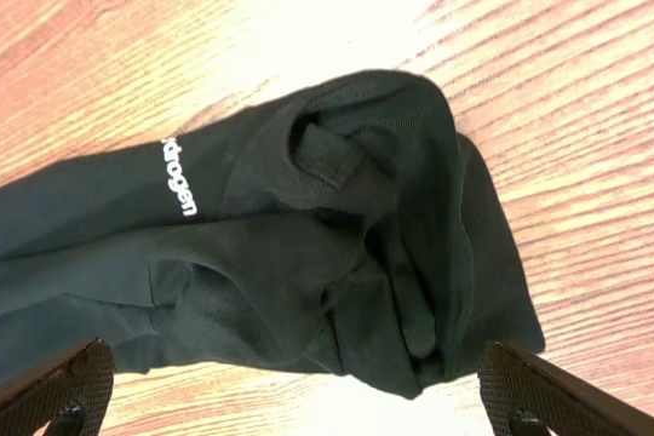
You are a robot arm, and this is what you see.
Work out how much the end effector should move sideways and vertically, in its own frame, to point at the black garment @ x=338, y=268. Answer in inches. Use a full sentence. The in-plane displacement from the gripper axis to the black garment @ x=338, y=268 amounts to 1.0 in right and 2.1 in down.
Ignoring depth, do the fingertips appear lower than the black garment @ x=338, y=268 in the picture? Yes.
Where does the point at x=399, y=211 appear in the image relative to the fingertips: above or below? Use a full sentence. In the image, the point at x=399, y=211 is above the fingertips.
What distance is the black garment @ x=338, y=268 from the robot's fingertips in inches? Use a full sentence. From the fingertips, the distance to the black garment @ x=338, y=268 comes to 5.5 in.
